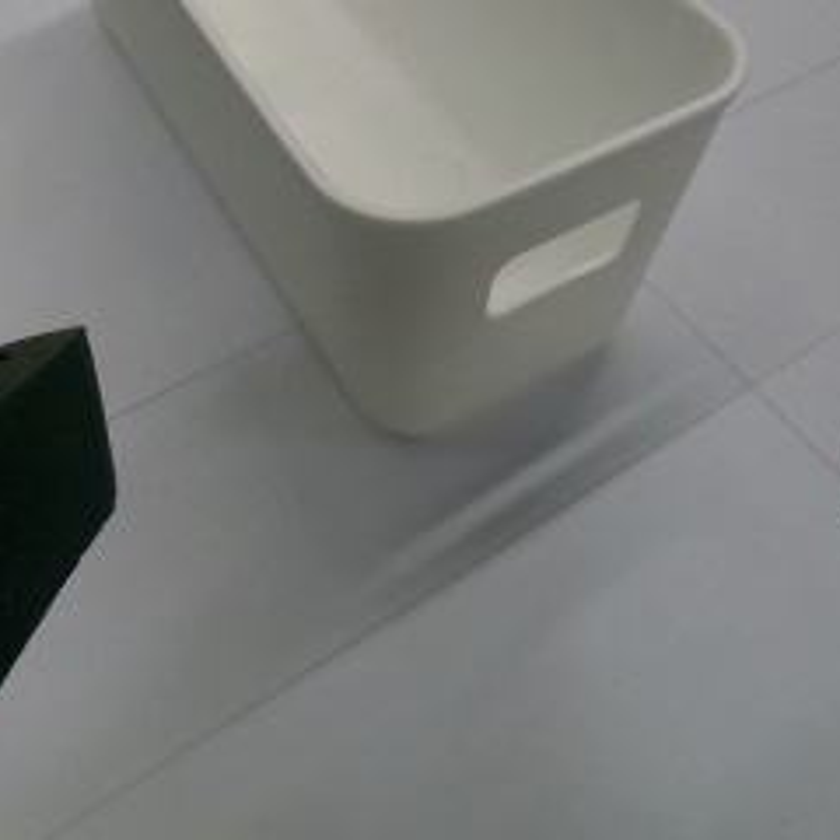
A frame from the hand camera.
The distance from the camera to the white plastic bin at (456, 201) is 26 cm.
